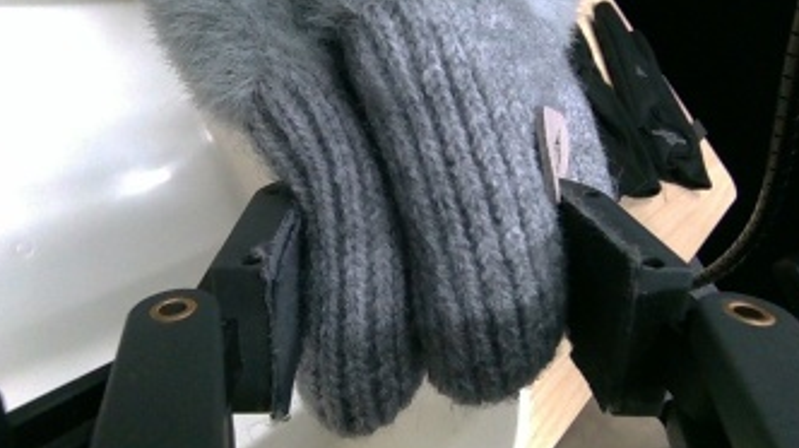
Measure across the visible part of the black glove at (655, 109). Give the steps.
Physical size ≈ 22.1 cm
Edge pixels: (600, 3), (696, 189)
Apparent size = √((696 - 600)² + (189 - 3)²) = 209 px
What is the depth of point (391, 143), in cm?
8.1
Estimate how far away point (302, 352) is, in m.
0.086
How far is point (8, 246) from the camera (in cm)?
18.1
